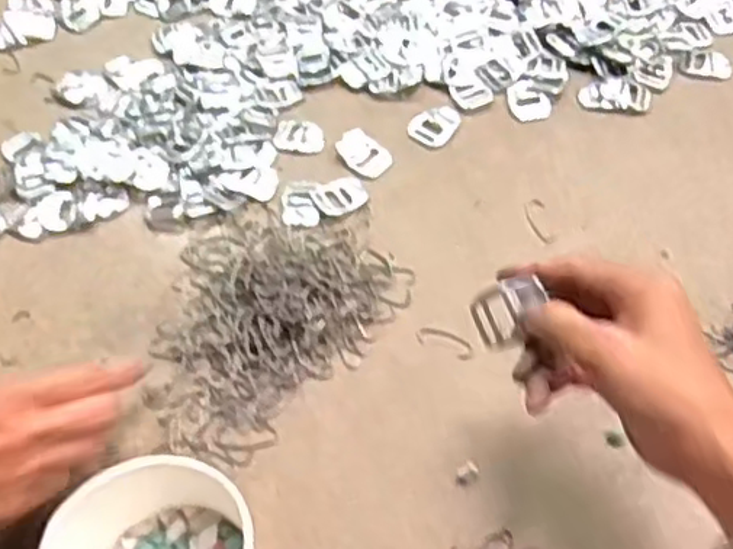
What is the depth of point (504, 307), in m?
0.410
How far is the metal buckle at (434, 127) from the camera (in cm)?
64.0
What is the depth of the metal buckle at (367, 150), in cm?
62.0
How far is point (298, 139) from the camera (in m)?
0.637
